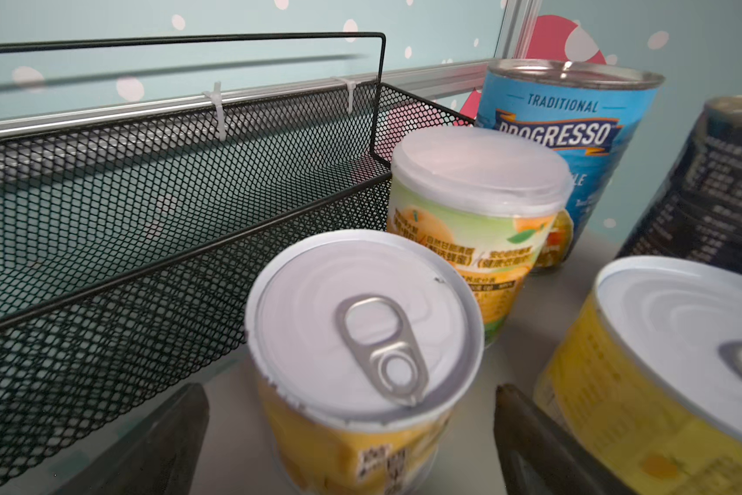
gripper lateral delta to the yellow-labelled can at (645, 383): Right by 8.2 cm.
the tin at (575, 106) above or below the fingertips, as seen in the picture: Above.
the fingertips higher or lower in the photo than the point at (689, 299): Lower.
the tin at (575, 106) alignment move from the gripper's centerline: Right by 11.3 cm, up by 7.6 cm.
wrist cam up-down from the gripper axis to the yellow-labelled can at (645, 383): Up by 1.8 cm.
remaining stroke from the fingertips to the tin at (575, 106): 9.0 cm.
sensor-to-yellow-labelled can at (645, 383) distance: 8.0 cm.
